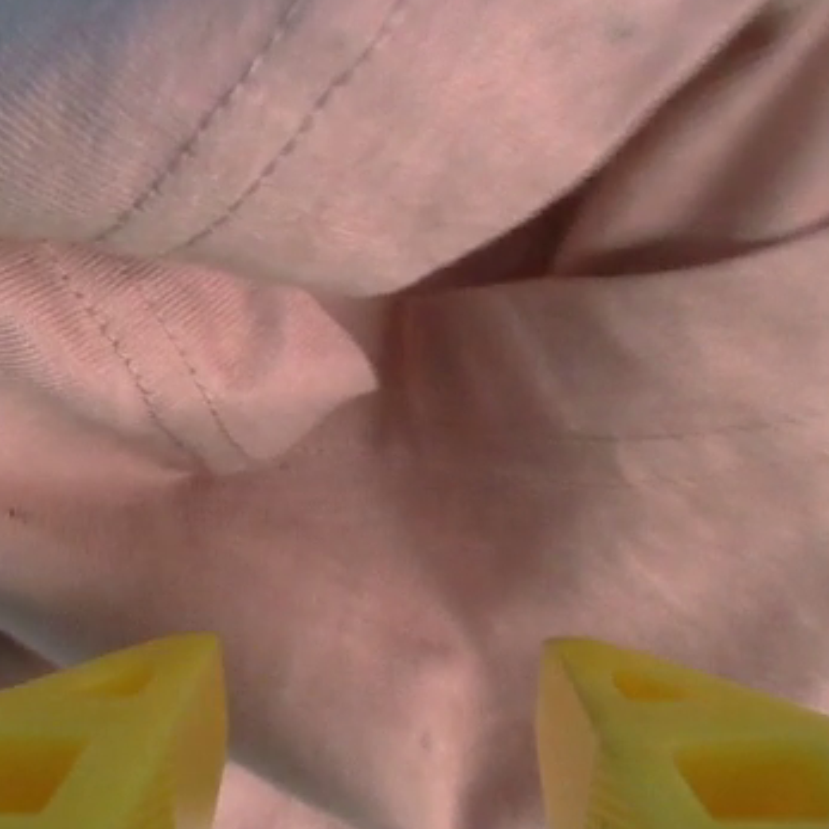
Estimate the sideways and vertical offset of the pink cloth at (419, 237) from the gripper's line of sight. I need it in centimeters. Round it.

The offset is 0 centimeters right and 4 centimeters up.

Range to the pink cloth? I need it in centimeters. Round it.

It's roughly 8 centimeters from the lens.

